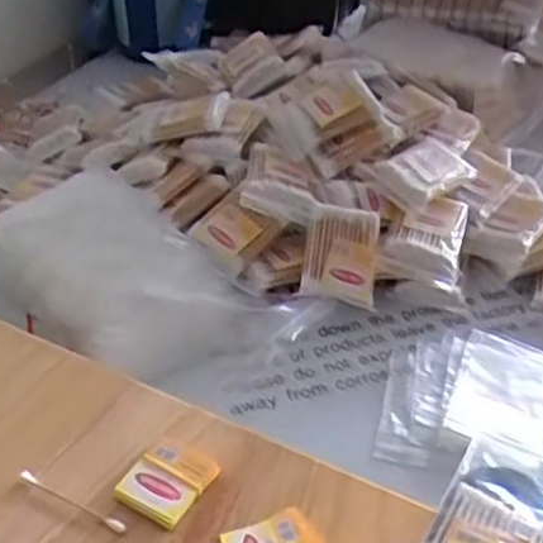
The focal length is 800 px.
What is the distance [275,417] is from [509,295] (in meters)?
0.23

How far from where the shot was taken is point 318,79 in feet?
2.52

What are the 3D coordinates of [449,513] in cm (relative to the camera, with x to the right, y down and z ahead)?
(9.9, 13.3, 44.5)

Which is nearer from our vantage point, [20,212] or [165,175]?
[20,212]

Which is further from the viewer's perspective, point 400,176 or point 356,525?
point 400,176

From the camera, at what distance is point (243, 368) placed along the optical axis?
60.7 cm

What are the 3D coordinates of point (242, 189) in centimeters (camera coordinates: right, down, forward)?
(-2.4, -6.8, 66.1)

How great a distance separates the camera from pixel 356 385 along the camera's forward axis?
1.954ft

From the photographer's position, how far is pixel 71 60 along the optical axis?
0.99 meters

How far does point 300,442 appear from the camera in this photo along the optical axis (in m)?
0.56

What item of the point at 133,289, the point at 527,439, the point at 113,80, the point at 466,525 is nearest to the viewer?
the point at 466,525

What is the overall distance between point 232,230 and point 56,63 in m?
0.45

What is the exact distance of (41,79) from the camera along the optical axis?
3.198 feet

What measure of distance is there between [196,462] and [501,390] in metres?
0.24

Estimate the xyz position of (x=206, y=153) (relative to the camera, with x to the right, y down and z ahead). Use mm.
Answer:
(-58, -105, 713)

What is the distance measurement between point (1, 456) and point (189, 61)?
0.49 meters

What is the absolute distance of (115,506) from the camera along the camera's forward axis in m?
0.45

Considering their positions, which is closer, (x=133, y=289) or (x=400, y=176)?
(x=133, y=289)

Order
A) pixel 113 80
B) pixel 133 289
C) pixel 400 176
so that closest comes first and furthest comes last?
1. pixel 133 289
2. pixel 400 176
3. pixel 113 80

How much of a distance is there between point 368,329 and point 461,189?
0.499 ft

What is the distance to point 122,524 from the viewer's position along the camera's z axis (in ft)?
1.43

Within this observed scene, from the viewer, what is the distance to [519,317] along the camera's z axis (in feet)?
2.14
